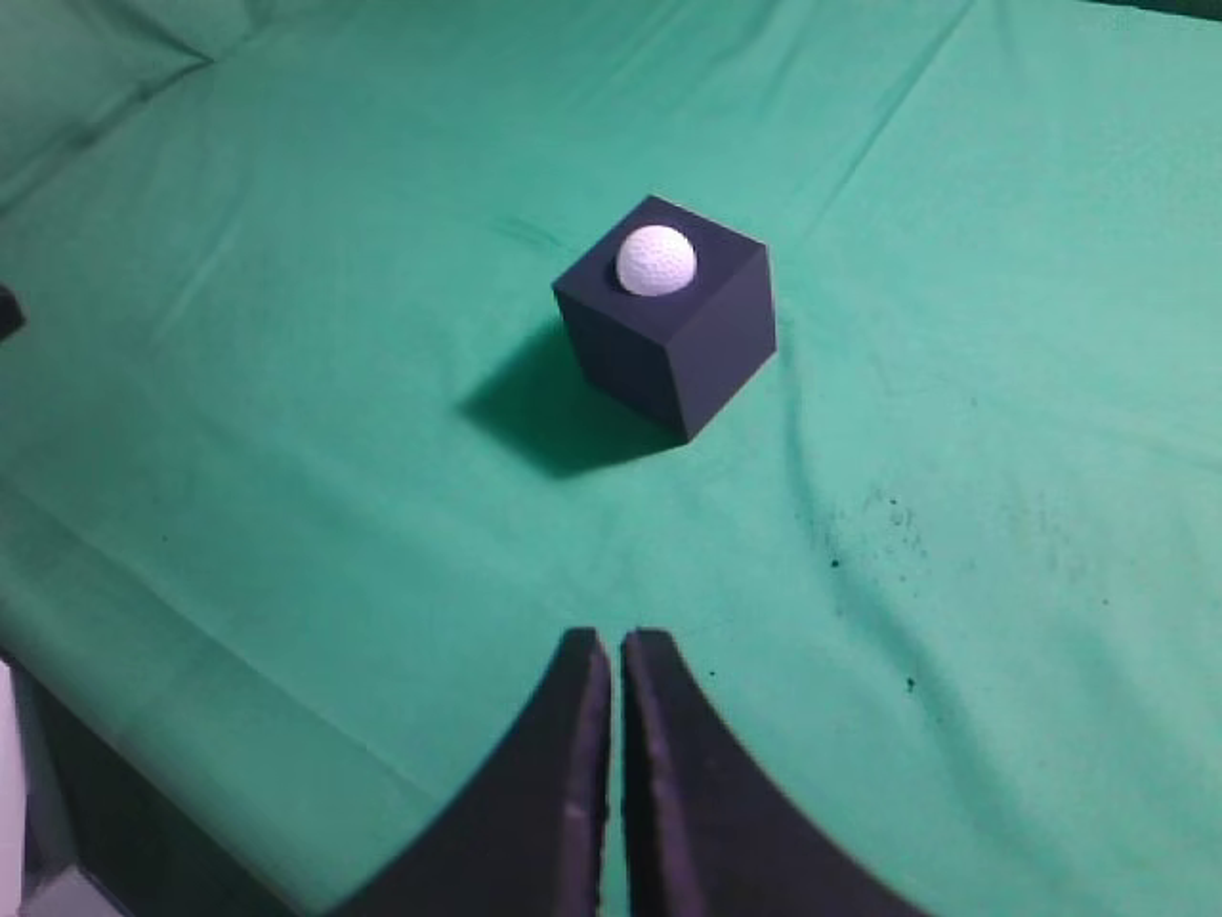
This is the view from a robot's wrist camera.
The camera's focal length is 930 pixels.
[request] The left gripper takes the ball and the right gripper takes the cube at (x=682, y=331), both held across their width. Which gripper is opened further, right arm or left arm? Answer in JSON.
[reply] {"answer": "right arm"}
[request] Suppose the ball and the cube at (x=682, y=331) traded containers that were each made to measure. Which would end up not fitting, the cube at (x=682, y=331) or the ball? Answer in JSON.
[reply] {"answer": "the cube"}
